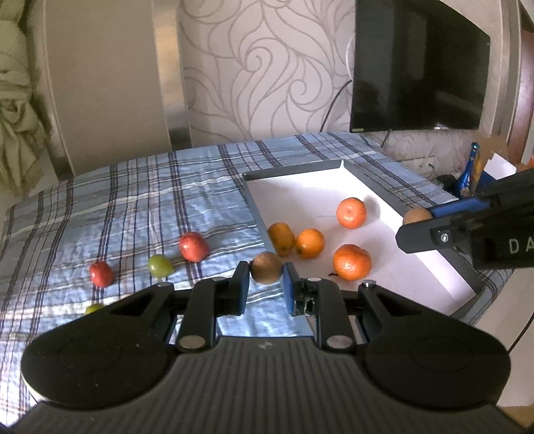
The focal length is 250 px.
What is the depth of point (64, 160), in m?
0.470
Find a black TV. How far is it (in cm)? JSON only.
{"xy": [417, 67], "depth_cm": 62.0}
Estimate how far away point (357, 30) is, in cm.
50.4
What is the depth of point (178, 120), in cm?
53.6
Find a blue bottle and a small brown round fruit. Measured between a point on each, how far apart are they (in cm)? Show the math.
Blue bottle: pixel (469, 170), depth: about 92.6 cm
Small brown round fruit: pixel (266, 272), depth: about 14.5 cm
Offset in the image plane: about 103.7 cm
Depth offset = 92.6 - 14.5 = 78.1 cm
Total distance = sqrt(offset in the image plane^2 + depth offset^2) = sqrt(103.7^2 + 78.1^2) = 129.8 cm
